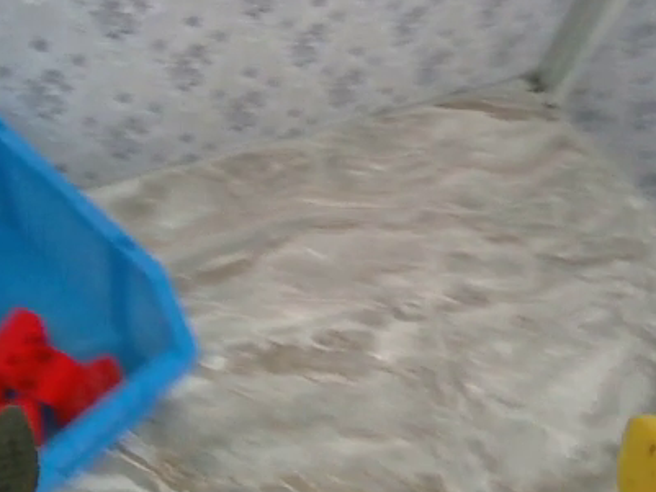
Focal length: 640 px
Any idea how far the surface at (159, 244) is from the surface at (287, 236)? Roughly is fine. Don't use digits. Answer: four inches
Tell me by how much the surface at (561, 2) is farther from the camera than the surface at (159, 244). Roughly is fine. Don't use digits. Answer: eight inches
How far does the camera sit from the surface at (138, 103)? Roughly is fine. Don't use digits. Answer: twenty-one inches
